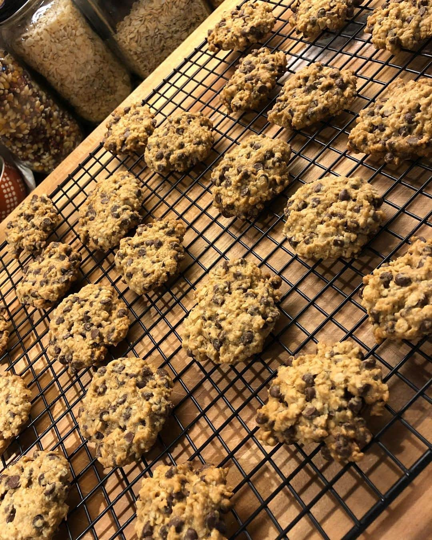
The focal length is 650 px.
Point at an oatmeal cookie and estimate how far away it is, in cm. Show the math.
Position in the image: (323, 401)
Opposite edges: (257, 435), (381, 371)
Span in the image = sqrt((381 - 257)^2 + (435 - 371)^2) = 140 px
True span: about 6.7 cm
Depth = focal length * true span / span in the image = 650 * 6.7 / 140 = 31.1 cm
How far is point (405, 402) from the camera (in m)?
0.314
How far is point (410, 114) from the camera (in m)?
0.357
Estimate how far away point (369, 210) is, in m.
0.346
